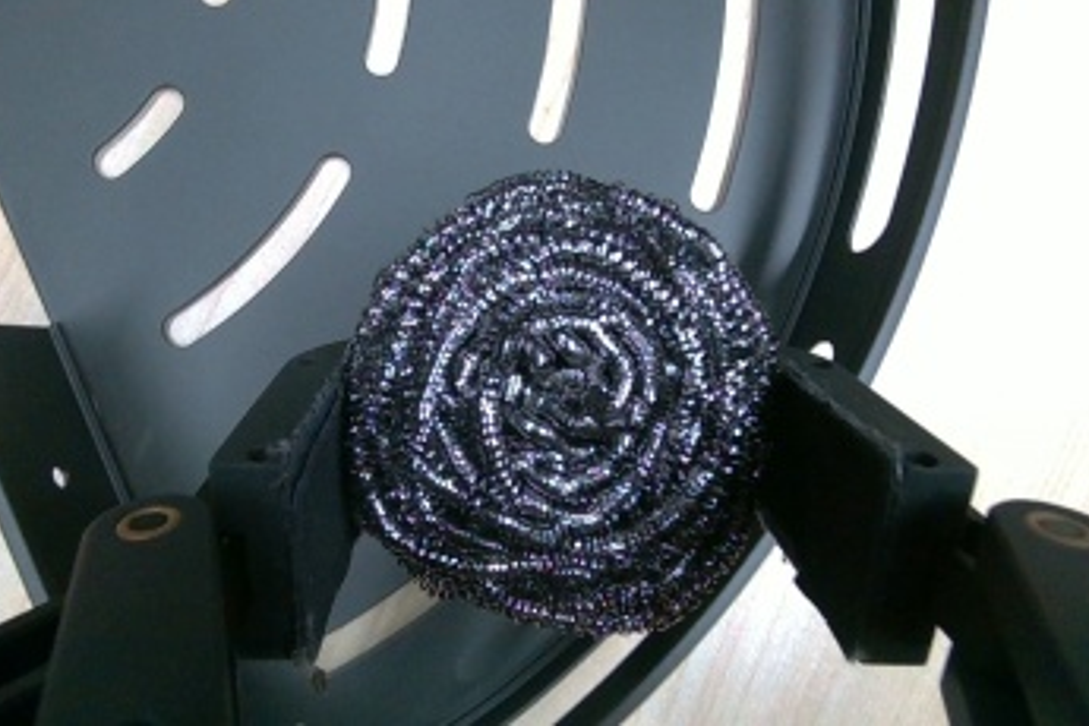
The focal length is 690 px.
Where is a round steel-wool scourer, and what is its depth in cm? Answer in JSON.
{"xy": [563, 358], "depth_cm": 8.3}
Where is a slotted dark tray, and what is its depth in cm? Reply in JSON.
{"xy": [61, 42], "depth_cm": 15.5}
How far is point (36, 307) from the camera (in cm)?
15.5
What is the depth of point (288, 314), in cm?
15.6
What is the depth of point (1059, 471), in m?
0.16
